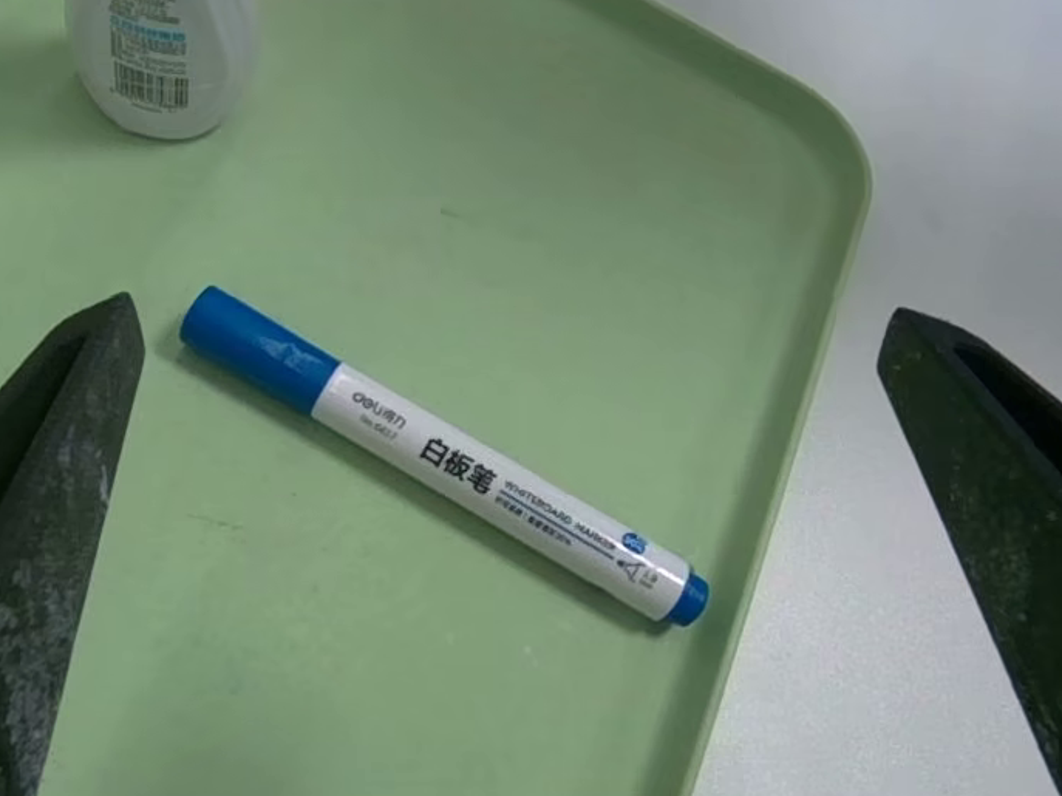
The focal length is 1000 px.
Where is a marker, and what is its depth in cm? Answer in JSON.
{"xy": [231, 333], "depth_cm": 24.3}
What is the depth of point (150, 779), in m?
0.210
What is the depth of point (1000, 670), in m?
0.270
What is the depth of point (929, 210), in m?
0.341
